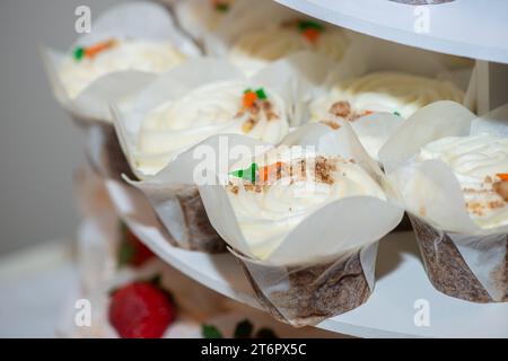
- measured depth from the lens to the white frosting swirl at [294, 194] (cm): 46
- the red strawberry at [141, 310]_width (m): 0.03
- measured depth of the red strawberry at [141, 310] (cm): 58
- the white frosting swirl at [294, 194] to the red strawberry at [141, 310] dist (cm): 15
